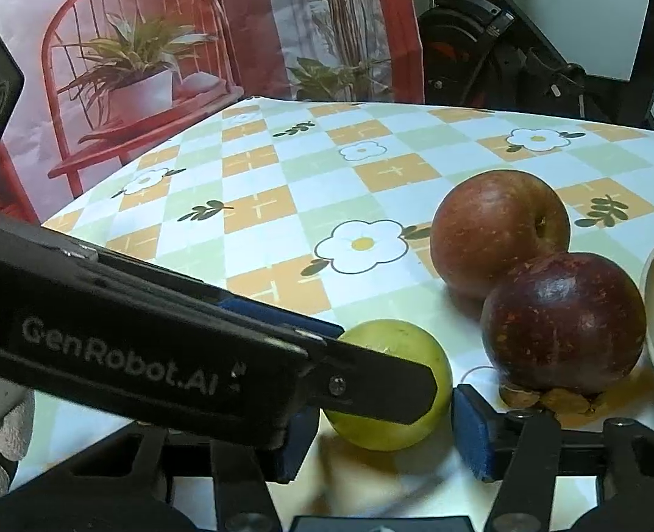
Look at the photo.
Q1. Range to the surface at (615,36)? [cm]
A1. approx. 91.3 centimeters

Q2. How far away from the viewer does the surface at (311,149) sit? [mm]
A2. approx. 412 millimeters

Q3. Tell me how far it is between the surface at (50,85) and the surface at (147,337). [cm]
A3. approx. 91.9 centimeters

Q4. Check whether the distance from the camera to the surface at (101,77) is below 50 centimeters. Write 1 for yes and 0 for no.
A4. 0

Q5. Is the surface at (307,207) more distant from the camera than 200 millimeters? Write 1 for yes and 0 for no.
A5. 1

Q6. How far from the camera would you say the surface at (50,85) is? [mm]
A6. approx. 726 millimeters

